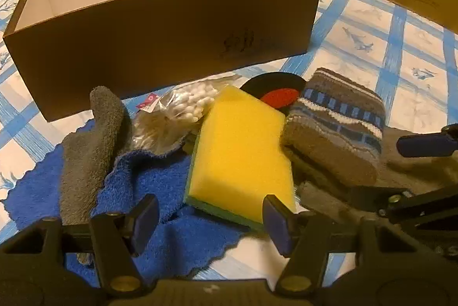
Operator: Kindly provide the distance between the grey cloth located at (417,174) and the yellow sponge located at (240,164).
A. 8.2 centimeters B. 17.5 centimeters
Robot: B
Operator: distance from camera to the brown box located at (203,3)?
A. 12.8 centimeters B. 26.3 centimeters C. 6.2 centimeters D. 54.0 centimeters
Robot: B
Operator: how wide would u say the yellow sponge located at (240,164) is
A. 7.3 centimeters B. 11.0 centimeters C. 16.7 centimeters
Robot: A
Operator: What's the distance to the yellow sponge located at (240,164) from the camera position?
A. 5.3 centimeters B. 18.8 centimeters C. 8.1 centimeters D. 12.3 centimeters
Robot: B
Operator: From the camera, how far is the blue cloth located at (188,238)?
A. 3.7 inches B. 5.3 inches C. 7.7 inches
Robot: C
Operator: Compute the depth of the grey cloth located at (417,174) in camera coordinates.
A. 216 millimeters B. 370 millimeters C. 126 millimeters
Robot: A
